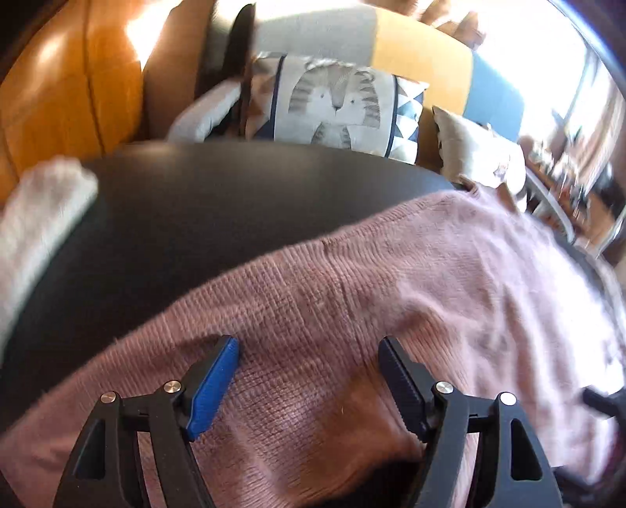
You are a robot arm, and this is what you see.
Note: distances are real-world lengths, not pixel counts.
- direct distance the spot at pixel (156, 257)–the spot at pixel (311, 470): 16.5 centimeters
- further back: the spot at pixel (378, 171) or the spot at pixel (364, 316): The spot at pixel (378, 171)
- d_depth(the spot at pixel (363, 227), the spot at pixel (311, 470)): 7.5 centimeters
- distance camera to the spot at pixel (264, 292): 12.0 centimeters
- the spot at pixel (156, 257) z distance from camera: 14.9 centimeters
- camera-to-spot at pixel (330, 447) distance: 9.0 centimeters
